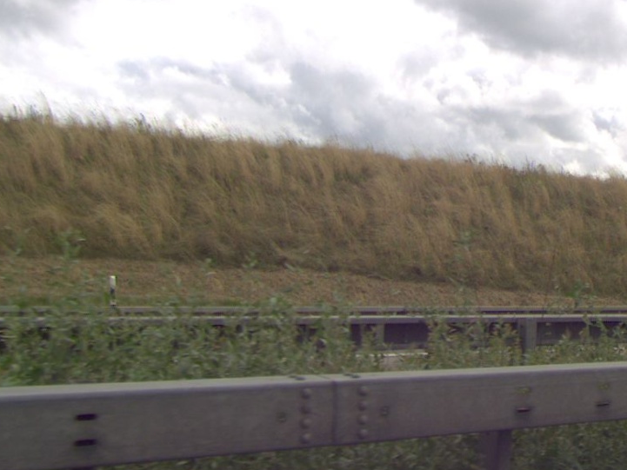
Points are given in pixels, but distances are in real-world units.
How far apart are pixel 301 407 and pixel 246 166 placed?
2569 cm

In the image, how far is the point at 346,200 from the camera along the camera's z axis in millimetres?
27790

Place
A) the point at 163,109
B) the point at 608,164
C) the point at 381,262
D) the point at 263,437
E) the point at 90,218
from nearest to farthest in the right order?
the point at 263,437 < the point at 90,218 < the point at 381,262 < the point at 163,109 < the point at 608,164

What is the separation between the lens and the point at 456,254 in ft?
88.5

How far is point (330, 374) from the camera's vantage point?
9.38ft

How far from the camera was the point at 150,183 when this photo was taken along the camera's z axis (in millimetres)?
24887

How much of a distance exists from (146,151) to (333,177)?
6.30 metres

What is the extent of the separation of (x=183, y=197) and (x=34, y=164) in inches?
161

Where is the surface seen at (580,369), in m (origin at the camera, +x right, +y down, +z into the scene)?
(1.53, 0.74, 4.73)

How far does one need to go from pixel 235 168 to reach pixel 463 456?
82.6ft

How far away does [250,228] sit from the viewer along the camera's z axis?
83.2 ft

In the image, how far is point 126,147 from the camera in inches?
1045

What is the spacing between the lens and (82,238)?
75.4ft

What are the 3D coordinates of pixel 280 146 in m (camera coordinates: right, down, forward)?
(-1.08, -2.93, 30.32)

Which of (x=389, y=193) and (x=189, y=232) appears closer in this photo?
(x=189, y=232)

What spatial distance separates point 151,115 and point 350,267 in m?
8.85

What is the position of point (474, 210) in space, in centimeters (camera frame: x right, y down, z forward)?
(575, -83, 3010)

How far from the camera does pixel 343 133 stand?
3206 centimetres

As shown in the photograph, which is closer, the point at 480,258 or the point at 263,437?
the point at 263,437

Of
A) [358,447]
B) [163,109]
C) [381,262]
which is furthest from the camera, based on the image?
[163,109]

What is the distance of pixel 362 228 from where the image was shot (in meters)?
27.0

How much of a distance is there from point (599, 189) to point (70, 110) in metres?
21.3

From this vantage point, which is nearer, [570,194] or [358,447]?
[358,447]
